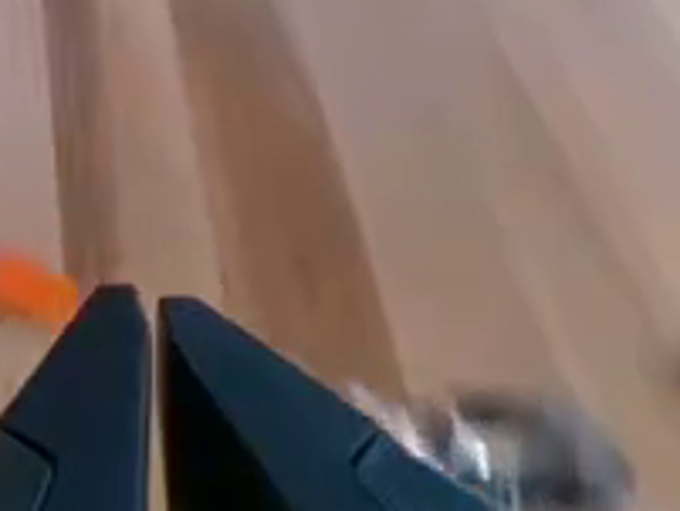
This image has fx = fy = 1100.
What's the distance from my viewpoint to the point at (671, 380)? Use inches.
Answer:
13.0in
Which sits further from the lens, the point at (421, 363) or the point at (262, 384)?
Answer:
the point at (421, 363)
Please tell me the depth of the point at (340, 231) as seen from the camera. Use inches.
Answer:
13.2in
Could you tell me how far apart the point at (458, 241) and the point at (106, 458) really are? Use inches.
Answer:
11.0in
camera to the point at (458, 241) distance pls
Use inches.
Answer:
13.5in
